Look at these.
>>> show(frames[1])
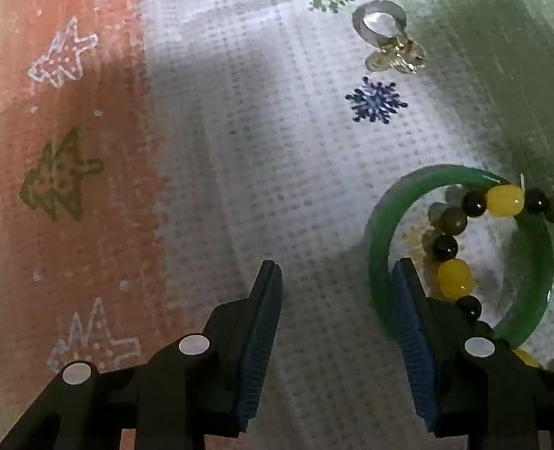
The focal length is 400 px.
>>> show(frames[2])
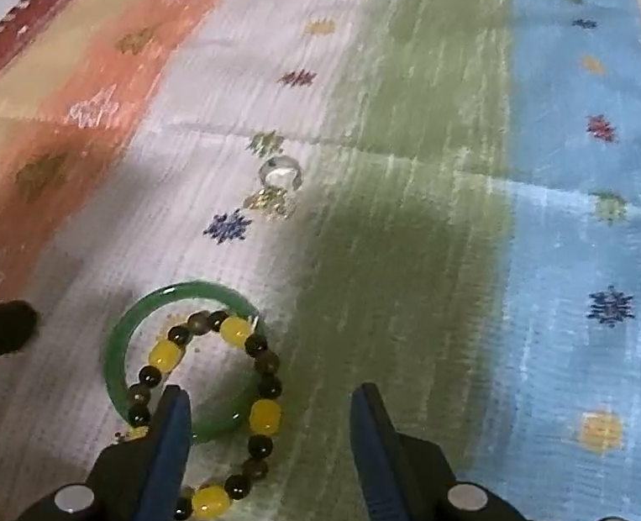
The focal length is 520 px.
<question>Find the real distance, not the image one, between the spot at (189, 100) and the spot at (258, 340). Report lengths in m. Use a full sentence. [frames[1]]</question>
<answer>The real-world distance between the spot at (189, 100) and the spot at (258, 340) is approximately 0.10 m.</answer>
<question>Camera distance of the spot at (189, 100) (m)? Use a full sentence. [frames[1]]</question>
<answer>The z-distance from the camera to the spot at (189, 100) is 0.15 m.</answer>
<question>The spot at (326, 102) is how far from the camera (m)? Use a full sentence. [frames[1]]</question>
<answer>Measured from the camera, the spot at (326, 102) is 0.15 m away.</answer>
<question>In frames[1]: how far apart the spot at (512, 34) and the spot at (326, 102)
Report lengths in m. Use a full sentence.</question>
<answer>A string stretched from the spot at (512, 34) to the spot at (326, 102) would measure 0.10 m.</answer>
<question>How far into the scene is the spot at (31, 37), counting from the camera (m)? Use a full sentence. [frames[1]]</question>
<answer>The range from the camera to the spot at (31, 37) is 0.16 m.</answer>
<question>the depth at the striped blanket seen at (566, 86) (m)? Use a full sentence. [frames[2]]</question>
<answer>Seen from the camera, the striped blanket seen at (566, 86) lies at a depth of 0.29 m.</answer>
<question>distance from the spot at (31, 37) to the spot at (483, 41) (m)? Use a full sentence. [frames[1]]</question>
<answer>A string stretched from the spot at (31, 37) to the spot at (483, 41) would measure 0.23 m.</answer>
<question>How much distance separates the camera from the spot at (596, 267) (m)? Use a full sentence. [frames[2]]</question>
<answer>The spot at (596, 267) has a depth from the camera of 0.23 m.</answer>
